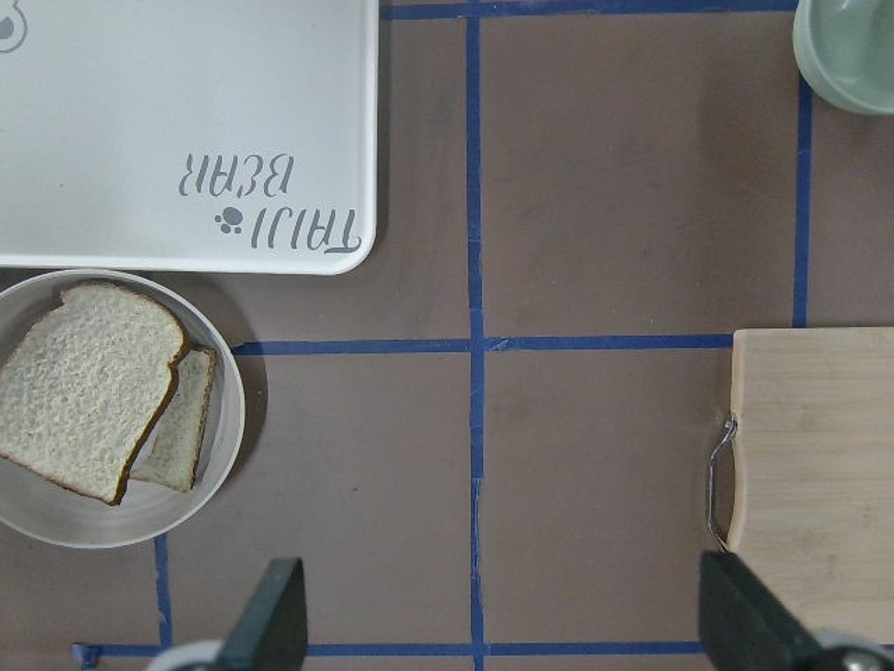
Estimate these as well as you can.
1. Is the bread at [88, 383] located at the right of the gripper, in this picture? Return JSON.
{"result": false}
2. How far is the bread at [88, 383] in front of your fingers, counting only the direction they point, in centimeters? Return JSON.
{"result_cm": 30.7}
